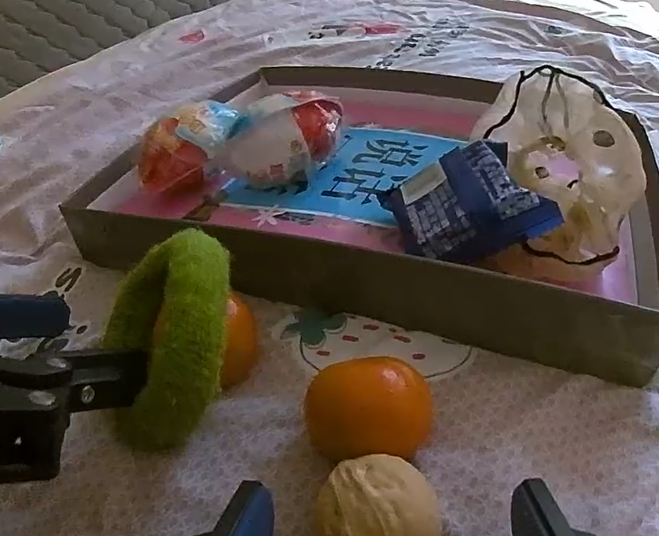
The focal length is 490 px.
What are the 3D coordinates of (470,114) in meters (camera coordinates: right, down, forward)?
(0.101, -0.119, 0.342)

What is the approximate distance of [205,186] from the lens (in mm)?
293

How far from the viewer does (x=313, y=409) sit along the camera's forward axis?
0.451ft

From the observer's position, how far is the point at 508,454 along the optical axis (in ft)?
0.437

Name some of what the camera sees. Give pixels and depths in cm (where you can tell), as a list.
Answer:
- upright green ring [173,342]
- tray [480,307]: 16.6 cm
- walnut [377,519]: 10.2 cm
- tangerine [367,409]: 12.7 cm

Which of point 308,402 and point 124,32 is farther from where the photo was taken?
point 124,32

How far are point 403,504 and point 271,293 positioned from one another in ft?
0.390

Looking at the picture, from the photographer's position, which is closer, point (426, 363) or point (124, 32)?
point (426, 363)

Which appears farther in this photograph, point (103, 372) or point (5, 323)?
point (5, 323)

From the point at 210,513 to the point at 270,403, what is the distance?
0.044m

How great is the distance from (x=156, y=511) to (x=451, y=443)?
0.315 ft

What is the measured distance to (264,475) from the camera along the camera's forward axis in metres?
0.137

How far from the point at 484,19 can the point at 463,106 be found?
381mm

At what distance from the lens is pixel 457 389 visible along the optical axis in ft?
0.521

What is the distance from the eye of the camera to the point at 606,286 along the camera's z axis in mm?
188

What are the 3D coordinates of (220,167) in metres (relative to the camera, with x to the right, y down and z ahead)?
(-0.062, -0.058, 0.264)

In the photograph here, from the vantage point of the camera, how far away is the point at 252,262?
200 mm

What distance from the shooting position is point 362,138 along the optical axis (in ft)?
1.054
